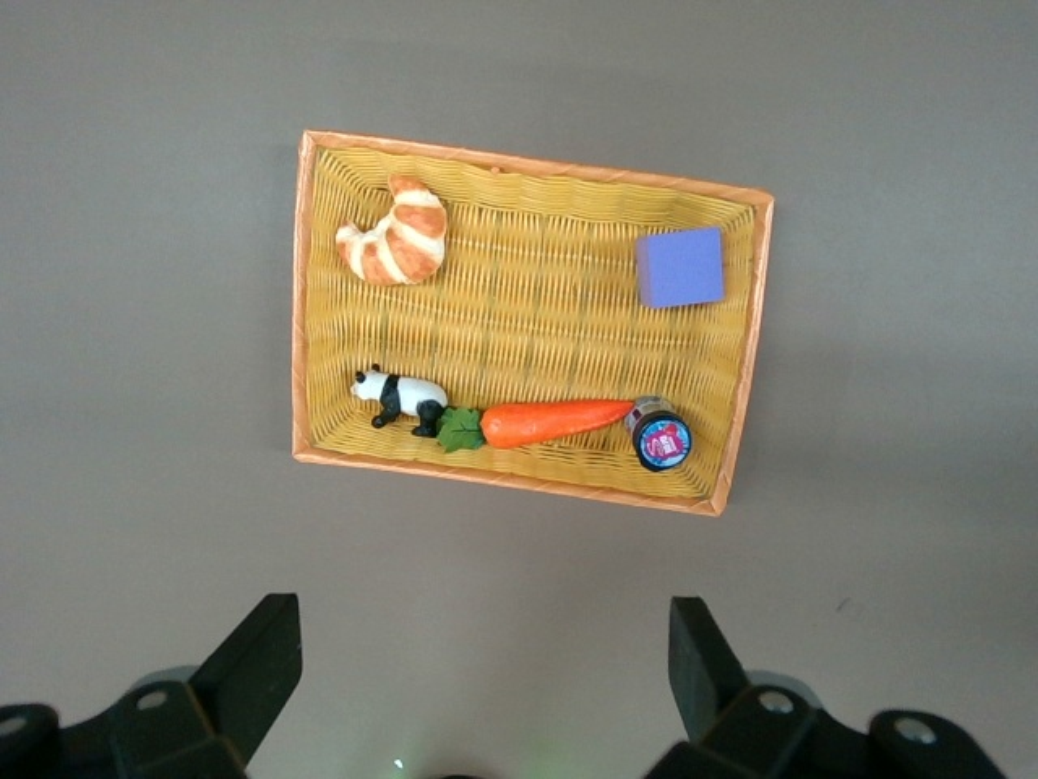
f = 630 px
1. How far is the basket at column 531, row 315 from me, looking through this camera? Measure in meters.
0.597
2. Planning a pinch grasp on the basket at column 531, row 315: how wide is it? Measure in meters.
0.278
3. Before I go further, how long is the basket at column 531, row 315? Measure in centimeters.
39.9
